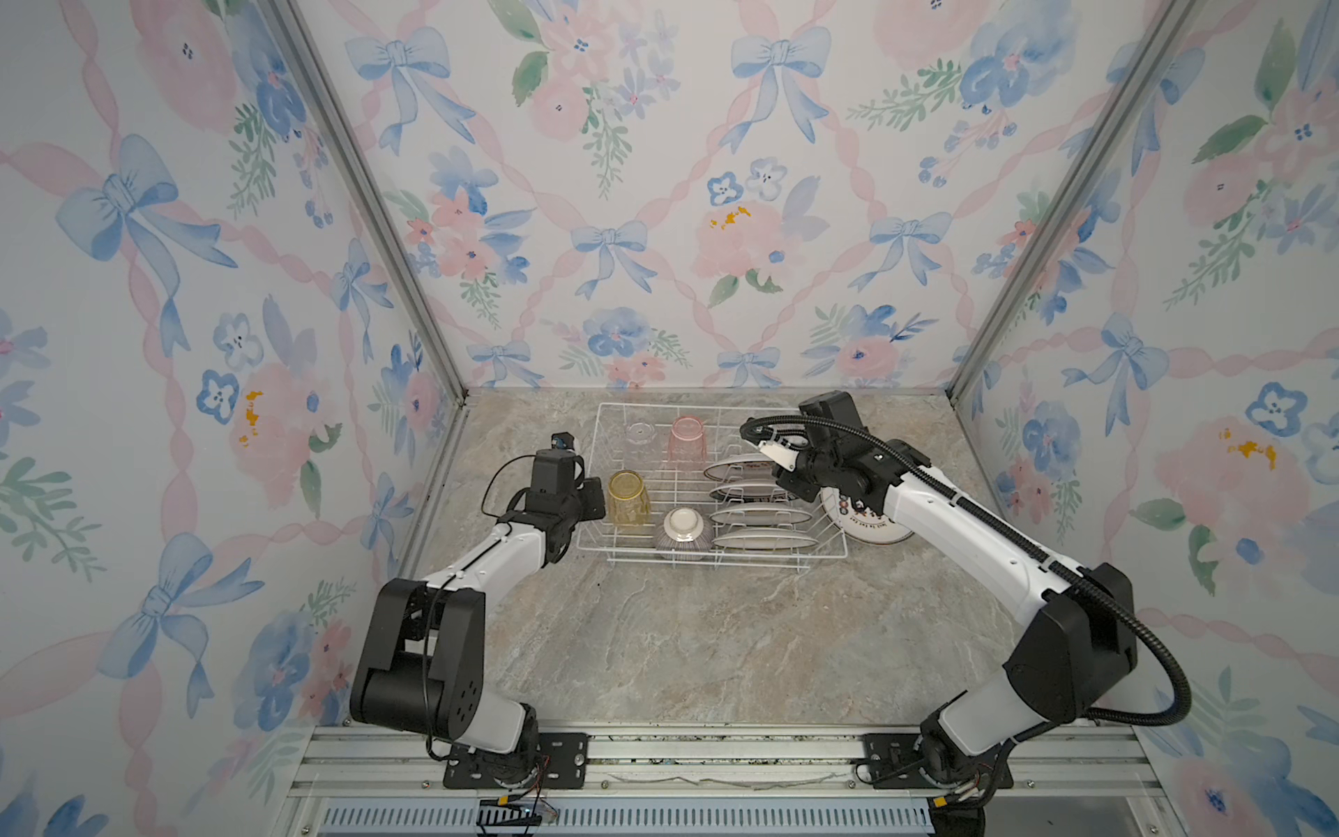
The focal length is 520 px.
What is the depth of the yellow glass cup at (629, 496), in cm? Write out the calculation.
Physical size ≈ 10.4 cm
Edges: (629, 467), (629, 526)
Apparent size = 526 - 467 = 59 px
Distance = focal length * physical size / apparent size = 520 * 10.4 / 59 = 91.7 cm
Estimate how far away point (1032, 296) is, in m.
1.01
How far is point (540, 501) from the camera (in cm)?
72.0
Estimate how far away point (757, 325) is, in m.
1.14
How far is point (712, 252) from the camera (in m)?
1.00
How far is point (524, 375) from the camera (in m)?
1.23
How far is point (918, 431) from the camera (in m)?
1.16
